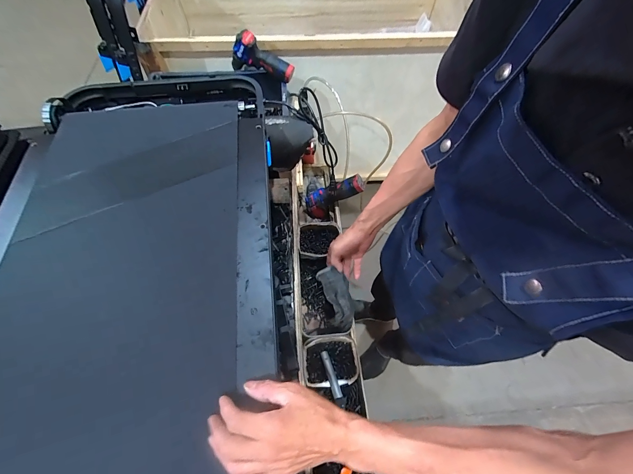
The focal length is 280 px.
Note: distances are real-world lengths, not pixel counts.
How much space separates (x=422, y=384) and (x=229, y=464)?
3.598 ft

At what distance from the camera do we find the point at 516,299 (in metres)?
0.26

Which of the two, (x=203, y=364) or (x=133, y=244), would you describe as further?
(x=203, y=364)

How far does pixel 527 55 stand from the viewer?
222mm

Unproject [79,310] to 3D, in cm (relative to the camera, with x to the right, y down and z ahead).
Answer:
(-49.6, 15.5, 59.3)

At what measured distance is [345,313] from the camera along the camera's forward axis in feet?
2.06

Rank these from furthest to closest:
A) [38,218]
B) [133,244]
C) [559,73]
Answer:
1. [133,244]
2. [38,218]
3. [559,73]

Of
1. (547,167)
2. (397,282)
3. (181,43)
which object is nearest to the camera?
(547,167)

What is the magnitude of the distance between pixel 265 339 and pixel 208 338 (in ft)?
1.18

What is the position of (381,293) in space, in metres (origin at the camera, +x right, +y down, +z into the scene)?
(0.271, 0.236, 1.186)

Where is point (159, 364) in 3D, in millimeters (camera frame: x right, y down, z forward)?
(-364, 295, 655)

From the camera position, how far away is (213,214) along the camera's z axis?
24.93 inches

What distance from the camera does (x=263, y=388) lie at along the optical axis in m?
0.36

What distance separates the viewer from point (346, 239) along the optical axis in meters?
0.59

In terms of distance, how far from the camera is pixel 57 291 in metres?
0.57

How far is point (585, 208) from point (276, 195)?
2.590 ft

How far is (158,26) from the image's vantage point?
106.3 centimetres

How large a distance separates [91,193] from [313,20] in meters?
1.39

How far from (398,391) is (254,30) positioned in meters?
1.90

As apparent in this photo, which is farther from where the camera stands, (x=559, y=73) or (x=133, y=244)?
(x=133, y=244)

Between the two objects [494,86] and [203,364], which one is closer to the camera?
[494,86]

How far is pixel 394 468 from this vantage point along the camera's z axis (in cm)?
30.4

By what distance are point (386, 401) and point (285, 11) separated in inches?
70.78
